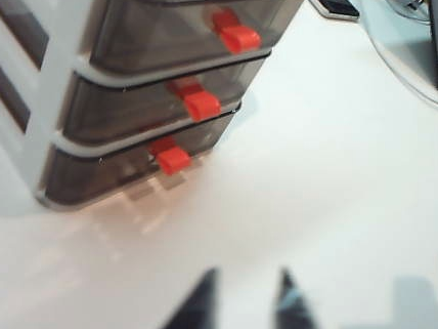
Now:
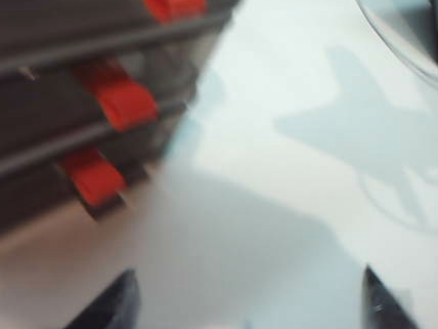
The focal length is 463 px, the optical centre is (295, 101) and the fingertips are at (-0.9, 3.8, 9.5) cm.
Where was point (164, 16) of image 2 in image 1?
[235, 50]
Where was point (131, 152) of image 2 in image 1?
[191, 145]
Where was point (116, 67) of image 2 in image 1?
[195, 81]
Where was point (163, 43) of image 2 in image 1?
[221, 68]
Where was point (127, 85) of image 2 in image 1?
[203, 93]
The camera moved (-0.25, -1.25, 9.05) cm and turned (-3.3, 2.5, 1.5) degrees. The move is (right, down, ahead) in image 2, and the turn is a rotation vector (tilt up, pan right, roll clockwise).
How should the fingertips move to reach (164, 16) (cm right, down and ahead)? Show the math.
In image 1: (235, 50)
Lens distortion: small
Corrected for the turn = (235, 50) rotated by (3.3, -2.5, -1.5) degrees = (212, 24)
Parallax in x = 212 - 164 = 48 px
Pixels from centre = 212 - 295 = -83 px
Depth = (focal length * move right - pixels from centre * move ahead) / parallax = (463 * (-0.25) - (-83) * 9.05) / 48 = (-115.75 - (-751.15)) / 48 = 635.4 / 48 = 13.2 cm
Right of the camera = (x - centre x) * depth / focal length = (164 - 295) * 13.2 / 463 = -3.7 cm
Down from the camera = (y - centre y) * depth / focal length = (16 - 101) * 13.2 / 463 = -2.4 cm
From the fingertips = (right, down, depth) - fingertips = (-3.7, -2.4, 13.2) - (-0.9, 3.8, 9.5) = (-2.8, -6.2, 3.7) cm
Is that point where the fingertips would close? no
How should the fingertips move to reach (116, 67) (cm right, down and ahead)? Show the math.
In image 1: (195, 81)
Lens distortion: small
Corrected for the turn = (195, 81) rotated by (3.3, -2.5, -1.5) degrees = (172, 57)
Parallax in x = 172 - 116 = 56 px
Pixels from centre = 172 - 295 = -123 px
Depth = (focal length * move right - pixels from centre * move ahead) / parallax = (463 * (-0.25) - (-123) * 9.05) / 56 = (-115.75 - (-1113.15)) / 56 = 997.4 / 56 = 17.8 cm
Right of the camera = (x - centre x) * depth / focal length = (116 - 295) * 17.8 / 463 = -6.9 cm
Down from the camera = (y - centre y) * depth / focal length = (67 - 101) * 17.8 / 463 = -1.3 cm
From the fingertips = (right, down, depth) - fingertips = (-6.9, -1.3, 17.8) - (-0.9, 3.8, 9.5) = (-6.0, -5.1, 8.3) cm
Is that point where the fingertips would close? no
